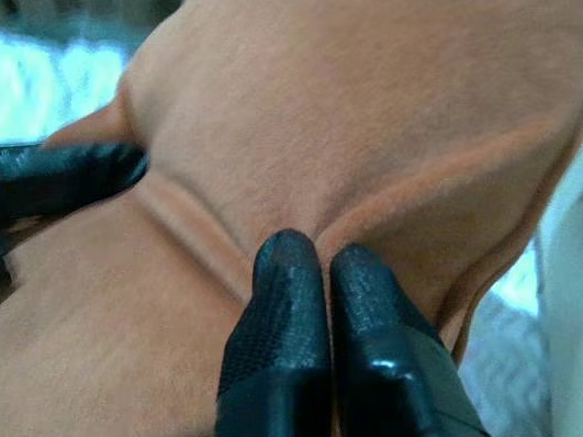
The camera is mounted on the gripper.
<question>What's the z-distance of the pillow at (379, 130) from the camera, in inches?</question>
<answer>4.0 inches.</answer>
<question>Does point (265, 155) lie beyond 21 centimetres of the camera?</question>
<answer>No.</answer>
